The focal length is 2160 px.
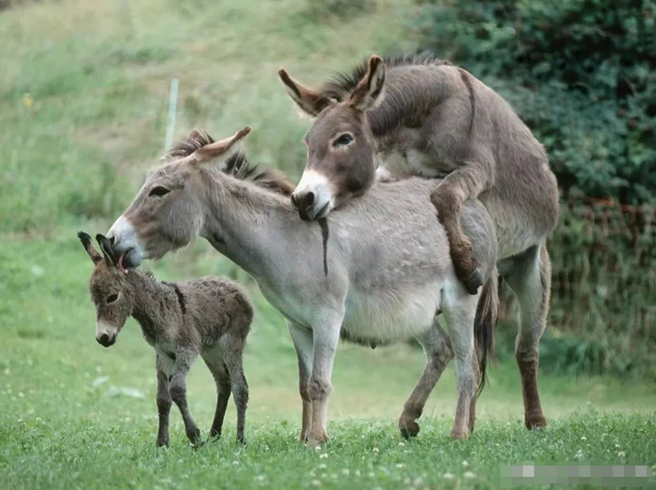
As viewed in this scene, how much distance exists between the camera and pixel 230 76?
136 ft

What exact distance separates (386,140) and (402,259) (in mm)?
1281

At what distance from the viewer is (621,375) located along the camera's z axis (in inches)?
1171

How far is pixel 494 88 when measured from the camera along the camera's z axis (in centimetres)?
3253

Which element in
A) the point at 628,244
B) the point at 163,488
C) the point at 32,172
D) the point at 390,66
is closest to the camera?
the point at 163,488

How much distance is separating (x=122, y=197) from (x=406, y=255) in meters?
19.5

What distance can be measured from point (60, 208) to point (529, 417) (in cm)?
1760

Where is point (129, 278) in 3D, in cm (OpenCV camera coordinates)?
(-143, 24, 1554)

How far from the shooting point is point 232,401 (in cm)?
2870

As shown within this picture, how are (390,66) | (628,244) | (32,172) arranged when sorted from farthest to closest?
1. (32,172)
2. (628,244)
3. (390,66)

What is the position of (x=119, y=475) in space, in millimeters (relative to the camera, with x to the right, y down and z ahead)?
(-1255, 1387, 13023)

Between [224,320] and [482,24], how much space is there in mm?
16956

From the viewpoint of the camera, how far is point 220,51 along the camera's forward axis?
145 ft

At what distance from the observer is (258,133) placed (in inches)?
1411

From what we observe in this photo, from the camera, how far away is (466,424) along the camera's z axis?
54.0ft

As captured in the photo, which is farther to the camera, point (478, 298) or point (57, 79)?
point (57, 79)

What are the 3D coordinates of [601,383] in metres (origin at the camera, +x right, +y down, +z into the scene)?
(3.72, 1.89, 29.39)

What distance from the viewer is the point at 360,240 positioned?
15.9 m

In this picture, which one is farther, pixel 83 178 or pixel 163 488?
pixel 83 178

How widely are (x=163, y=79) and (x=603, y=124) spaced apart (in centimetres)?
1286

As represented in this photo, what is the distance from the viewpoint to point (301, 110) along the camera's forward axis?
17141 millimetres

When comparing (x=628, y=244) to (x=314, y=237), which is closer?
(x=314, y=237)

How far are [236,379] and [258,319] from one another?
50.0 ft
